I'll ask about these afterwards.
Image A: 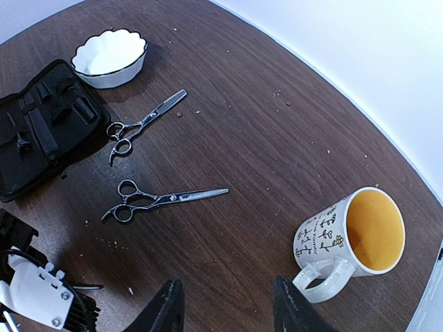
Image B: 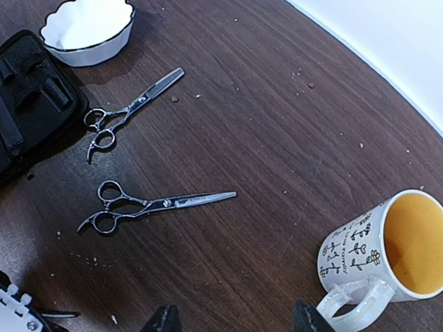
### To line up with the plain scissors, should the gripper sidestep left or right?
left

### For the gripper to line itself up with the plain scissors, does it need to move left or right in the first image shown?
left

